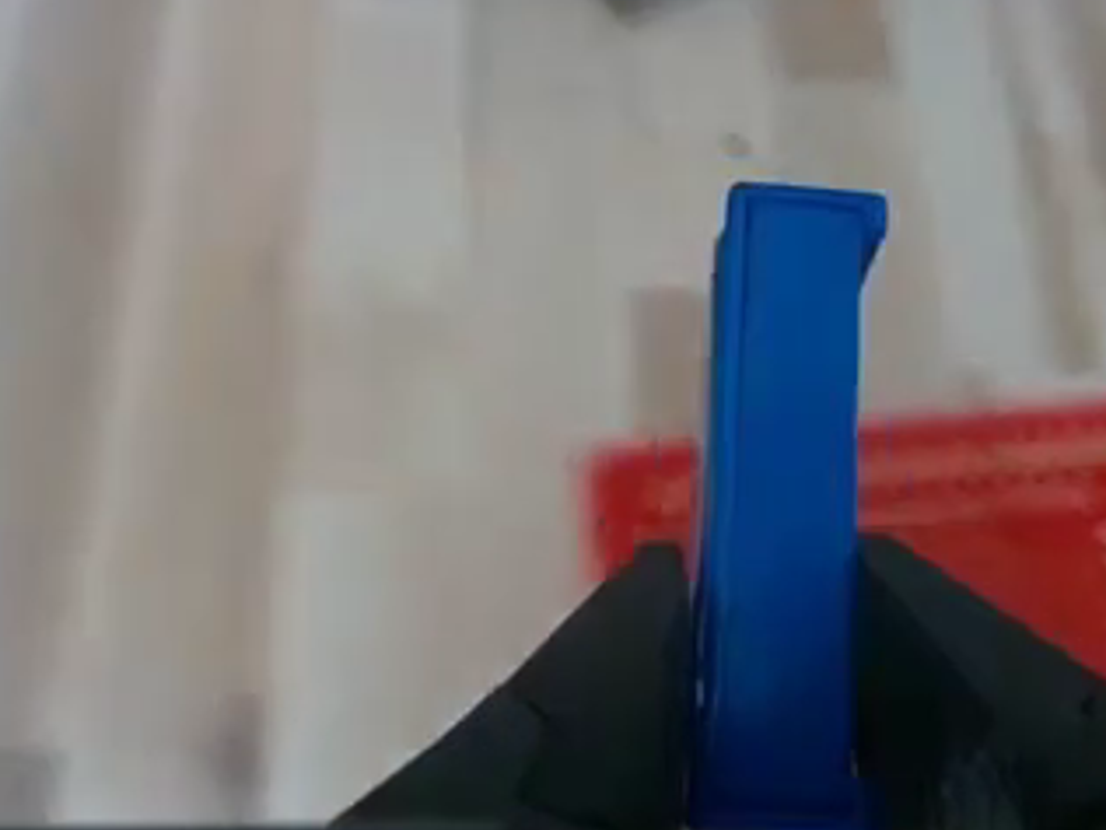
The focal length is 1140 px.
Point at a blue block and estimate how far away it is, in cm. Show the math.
Position in the image: (775, 600)
Edges: (702, 507), (856, 513)
Span in pixels = sqrt((856 - 702)^2 + (513 - 507)^2) = 154 px
True span: about 1.4 cm
Depth = focal length * true span / span in pixels = 1140 * 1.4 / 154 = 10.4 cm
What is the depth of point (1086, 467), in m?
0.269
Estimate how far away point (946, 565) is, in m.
0.288
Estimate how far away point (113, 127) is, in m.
0.313
